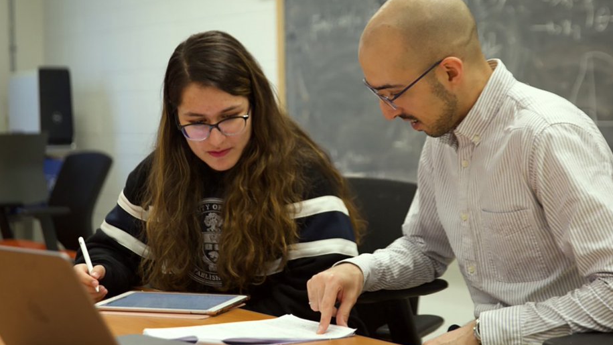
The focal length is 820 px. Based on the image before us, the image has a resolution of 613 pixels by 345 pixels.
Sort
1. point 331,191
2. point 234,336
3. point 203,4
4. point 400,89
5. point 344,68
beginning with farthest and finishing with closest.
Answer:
point 203,4 > point 344,68 > point 331,191 > point 400,89 > point 234,336

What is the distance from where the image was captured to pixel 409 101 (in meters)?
1.51

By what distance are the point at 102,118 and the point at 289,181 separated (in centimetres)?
398

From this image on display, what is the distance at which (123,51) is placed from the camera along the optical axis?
5261 mm

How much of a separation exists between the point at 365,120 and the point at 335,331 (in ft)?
8.30

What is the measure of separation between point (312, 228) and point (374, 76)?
0.37 m

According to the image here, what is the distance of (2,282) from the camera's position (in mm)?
1016

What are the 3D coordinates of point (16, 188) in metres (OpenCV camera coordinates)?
(-1.49, 0.08, 4.23)

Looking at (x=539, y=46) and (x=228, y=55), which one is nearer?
(x=228, y=55)

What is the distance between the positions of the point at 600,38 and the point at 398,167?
1059mm

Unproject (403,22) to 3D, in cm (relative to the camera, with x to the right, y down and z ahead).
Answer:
(17, -27, 147)

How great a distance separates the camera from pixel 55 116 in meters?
5.30

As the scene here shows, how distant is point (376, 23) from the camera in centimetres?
151

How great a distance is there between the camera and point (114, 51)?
535 cm

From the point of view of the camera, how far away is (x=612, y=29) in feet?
9.62

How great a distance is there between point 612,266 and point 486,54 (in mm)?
2111

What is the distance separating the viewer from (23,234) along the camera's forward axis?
5.44 metres

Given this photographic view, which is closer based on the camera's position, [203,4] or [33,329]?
[33,329]

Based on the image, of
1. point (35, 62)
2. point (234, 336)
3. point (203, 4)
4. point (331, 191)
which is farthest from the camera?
point (35, 62)

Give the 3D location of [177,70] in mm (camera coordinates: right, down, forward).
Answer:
(-280, -222, 1790)

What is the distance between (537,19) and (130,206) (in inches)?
74.9

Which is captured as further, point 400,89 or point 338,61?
point 338,61

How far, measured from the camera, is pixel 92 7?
218 inches
